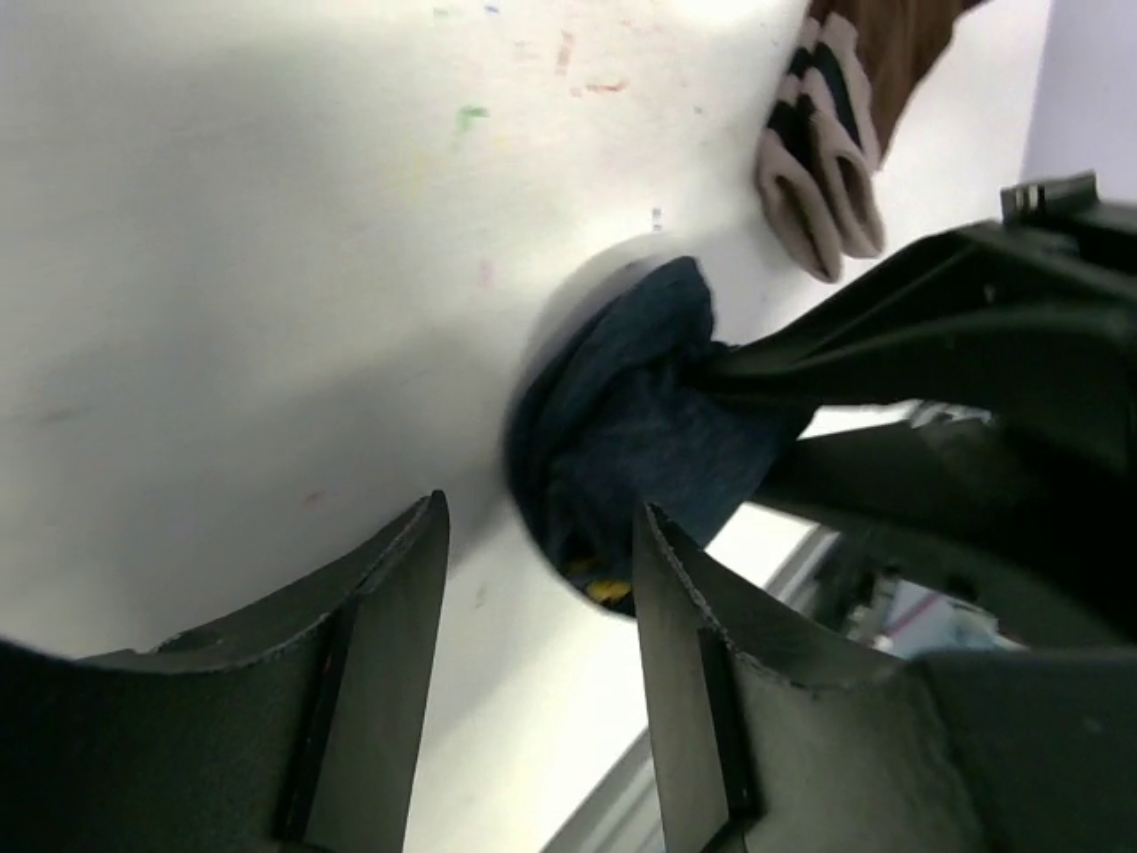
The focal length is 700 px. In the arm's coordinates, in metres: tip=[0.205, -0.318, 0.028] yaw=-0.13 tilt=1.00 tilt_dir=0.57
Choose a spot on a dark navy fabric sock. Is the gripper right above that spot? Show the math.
Dark navy fabric sock: at (610, 434)
Spot straight below the gripper: (476, 490)
Gap right in the picture ≈ 0.021 m
Gap up in the picture ≈ 0.014 m
Picture right, in the arm's axes = (cos(yaw), sin(yaw)) = (cos(-0.13), sin(-0.13)) = (0.992, -0.130)
Picture up, in the arm's axes = (-sin(yaw), cos(yaw)) = (0.130, 0.992)
Move = gap right * picture right + gap up * picture up = 0.021 * (0.992, -0.130) + 0.014 * (0.130, 0.992) = (0.023, 0.011) m
New position = tip + move = (0.205, -0.318) + (0.023, 0.011) = (0.228, -0.307) m
Length of the move = sqrt(0.023^2 + 0.011^2) = 0.025 m
Lined up (within 0.02 m)? 0.025 >= 0.02, so no
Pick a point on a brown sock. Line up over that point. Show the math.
Brown sock: at (795, 208)
Spot straight below the gripper: (476, 490)
Gap right in the picture ≈ 0.135 m
Gap up in the picture ≈ 0.064 m
Picture right, in the arm's axes = (cos(yaw), sin(yaw)) = (cos(-0.13), sin(-0.13)) = (0.992, -0.130)
Picture up, in the arm's axes = (-sin(yaw), cos(yaw)) = (0.130, 0.992)
Move = gap right * picture right + gap up * picture up = 0.135 * (0.992, -0.130) + 0.064 * (0.130, 0.992) = (0.142, 0.046) m
New position = tip + move = (0.205, -0.318) + (0.142, 0.046) = (0.347, -0.272) m
Length of the move = sqrt(0.142^2 + 0.046^2) = 0.149 m
Lined up before the move (within 0.02 m)? 0.149 >= 0.02, so no
